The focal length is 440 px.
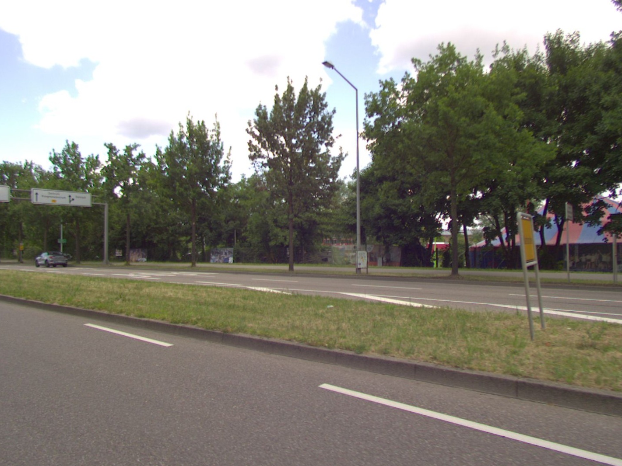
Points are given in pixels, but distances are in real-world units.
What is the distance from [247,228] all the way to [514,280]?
27.9 m

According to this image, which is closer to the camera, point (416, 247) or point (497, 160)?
point (497, 160)

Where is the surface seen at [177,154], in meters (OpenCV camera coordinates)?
(-9.66, -5.51, 31.44)

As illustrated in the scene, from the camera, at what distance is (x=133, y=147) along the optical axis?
127ft

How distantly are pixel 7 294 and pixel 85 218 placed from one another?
35351 millimetres

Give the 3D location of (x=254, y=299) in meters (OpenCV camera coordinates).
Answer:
(-1.22, 1.38, 9.33)

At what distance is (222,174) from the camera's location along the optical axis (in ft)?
97.9

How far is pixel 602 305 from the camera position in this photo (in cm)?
975

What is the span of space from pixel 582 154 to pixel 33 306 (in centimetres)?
2856

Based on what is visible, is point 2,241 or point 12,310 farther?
point 2,241

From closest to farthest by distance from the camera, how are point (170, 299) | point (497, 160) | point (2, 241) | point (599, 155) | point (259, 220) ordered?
point (170, 299)
point (497, 160)
point (599, 155)
point (259, 220)
point (2, 241)

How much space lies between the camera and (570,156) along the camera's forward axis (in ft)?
86.3

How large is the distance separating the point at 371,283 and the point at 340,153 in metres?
11.1

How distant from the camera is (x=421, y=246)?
34.4m

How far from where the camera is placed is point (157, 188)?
33.1 metres

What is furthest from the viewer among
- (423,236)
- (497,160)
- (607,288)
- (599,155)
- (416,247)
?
(416,247)

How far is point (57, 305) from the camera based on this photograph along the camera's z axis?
9.54 metres

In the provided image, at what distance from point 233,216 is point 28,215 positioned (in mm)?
24403

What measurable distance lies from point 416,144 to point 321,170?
592cm

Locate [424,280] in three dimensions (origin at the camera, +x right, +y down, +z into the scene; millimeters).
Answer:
(4727, 1926, 18346)

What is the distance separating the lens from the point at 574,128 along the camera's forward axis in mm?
24480

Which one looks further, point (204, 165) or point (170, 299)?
point (204, 165)

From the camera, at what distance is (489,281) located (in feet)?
55.7
